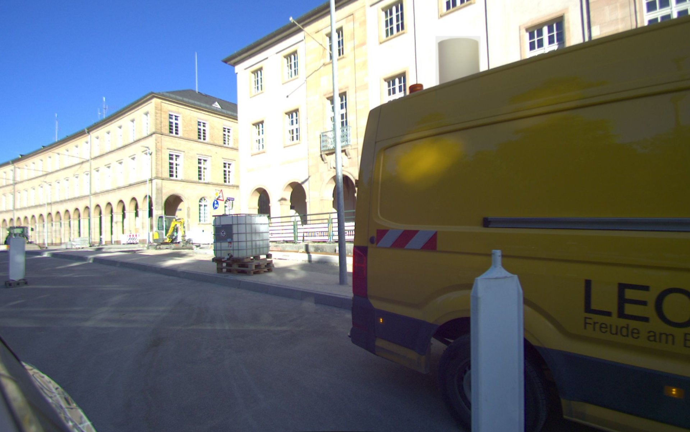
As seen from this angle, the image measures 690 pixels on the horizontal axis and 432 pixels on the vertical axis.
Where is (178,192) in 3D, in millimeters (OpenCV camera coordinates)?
(-15616, -2090, 34773)

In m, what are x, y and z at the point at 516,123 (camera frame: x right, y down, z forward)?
(1.14, -0.57, 2.32)

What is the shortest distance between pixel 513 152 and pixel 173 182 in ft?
119

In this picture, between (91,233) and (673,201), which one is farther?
(91,233)

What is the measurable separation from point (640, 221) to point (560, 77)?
922mm

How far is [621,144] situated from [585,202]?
34 cm

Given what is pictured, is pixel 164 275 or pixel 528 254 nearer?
pixel 528 254

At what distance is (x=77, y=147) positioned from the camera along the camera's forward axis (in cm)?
4569

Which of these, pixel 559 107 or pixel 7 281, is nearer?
pixel 559 107

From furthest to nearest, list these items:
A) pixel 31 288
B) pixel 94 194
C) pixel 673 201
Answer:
pixel 94 194, pixel 31 288, pixel 673 201

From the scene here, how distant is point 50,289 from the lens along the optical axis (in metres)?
8.40

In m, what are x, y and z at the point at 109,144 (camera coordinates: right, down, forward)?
(-25.99, -7.64, 40.44)

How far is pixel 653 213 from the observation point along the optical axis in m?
1.82

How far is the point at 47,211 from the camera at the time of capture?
5055cm

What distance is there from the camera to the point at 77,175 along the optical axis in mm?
44920

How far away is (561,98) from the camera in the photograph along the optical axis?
7.03 ft

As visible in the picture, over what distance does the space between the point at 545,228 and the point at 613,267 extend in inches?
15.1

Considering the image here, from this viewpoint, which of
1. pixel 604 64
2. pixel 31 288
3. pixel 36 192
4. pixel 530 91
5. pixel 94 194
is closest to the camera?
pixel 604 64

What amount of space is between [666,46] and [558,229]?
41.5 inches

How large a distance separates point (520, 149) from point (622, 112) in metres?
0.53

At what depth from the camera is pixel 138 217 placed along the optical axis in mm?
42808

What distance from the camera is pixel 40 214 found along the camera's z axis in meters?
52.1

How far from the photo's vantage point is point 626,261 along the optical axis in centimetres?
188
